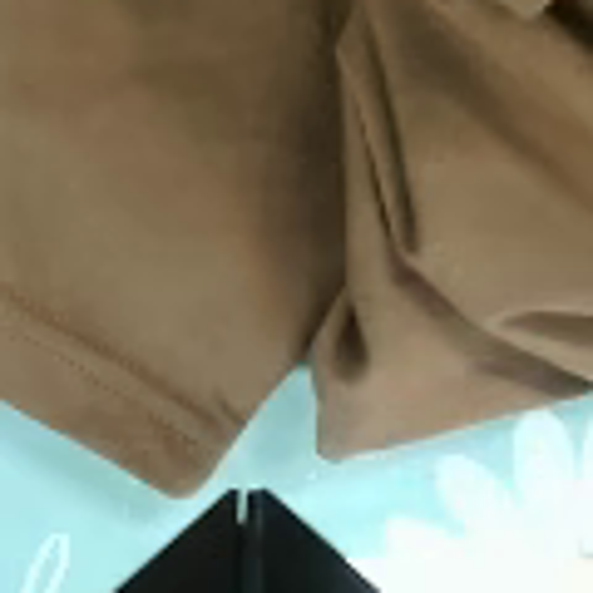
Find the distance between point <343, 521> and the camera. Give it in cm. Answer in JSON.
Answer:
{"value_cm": 29.2}
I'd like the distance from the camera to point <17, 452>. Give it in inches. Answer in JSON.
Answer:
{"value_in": 10.9}
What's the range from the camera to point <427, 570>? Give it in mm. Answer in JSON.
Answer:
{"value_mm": 299}
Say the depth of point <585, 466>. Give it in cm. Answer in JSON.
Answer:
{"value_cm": 28.6}
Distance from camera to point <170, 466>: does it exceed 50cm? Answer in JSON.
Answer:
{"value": false}
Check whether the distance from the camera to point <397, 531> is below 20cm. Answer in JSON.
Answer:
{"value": false}
